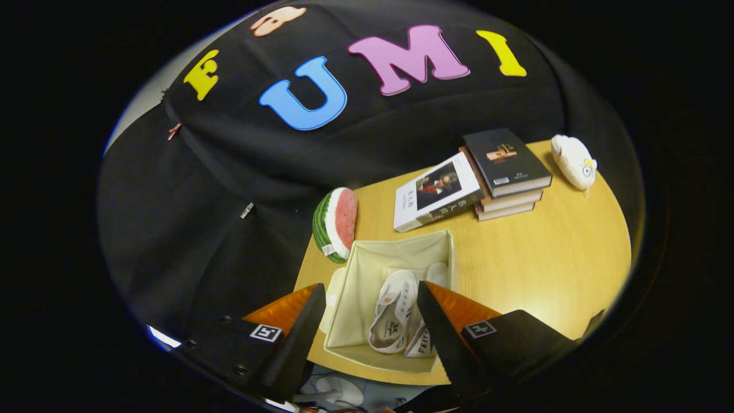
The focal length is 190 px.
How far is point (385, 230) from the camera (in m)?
0.603
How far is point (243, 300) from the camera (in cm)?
70.1
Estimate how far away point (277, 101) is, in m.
0.529
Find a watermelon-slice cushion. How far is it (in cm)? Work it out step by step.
Position in the image: (335, 215)
Edge pixels: (312, 222), (354, 226)
Size in pixels = sqrt((354 - 312)^2 + (226 - 222)^2) = 42 px
Actual size: about 14.0 cm
Depth = focal length * actual size / size in pixels = 190 * 14.0 / 42 = 63.3 cm
